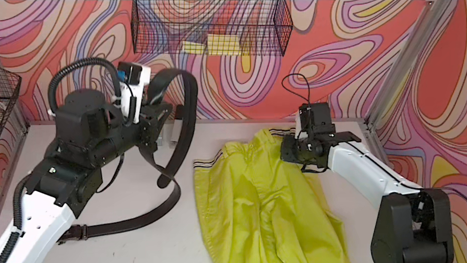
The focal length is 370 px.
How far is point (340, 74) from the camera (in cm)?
114.7
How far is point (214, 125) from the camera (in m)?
1.264
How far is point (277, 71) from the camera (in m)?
1.137
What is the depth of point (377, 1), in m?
0.965
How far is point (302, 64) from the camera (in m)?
1.118
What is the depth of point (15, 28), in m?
1.001
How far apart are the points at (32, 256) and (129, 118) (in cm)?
26.1
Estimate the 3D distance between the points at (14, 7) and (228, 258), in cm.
85.0
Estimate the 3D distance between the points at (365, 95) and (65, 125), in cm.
105.2
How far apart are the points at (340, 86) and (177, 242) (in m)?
0.722
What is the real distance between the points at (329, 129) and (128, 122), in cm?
43.9
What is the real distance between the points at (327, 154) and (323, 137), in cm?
3.6
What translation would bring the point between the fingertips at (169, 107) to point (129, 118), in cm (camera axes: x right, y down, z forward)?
-6.2, 2.9, -7.7
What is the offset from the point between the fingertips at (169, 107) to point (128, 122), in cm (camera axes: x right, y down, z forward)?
-6.3, 3.5, -8.3
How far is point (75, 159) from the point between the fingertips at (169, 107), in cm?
22.0
